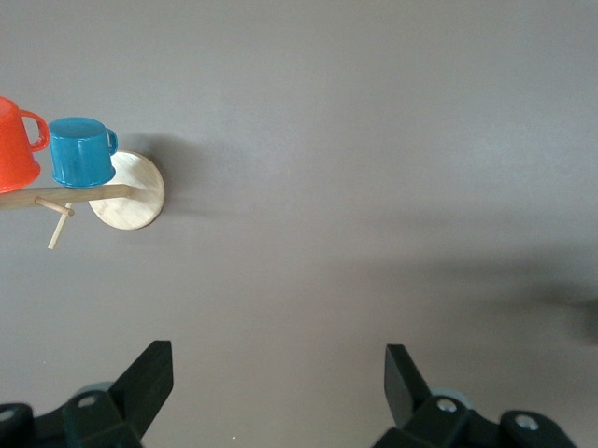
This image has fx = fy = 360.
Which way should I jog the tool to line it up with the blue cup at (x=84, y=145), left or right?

left

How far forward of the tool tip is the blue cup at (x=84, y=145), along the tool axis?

approximately 11.5 in

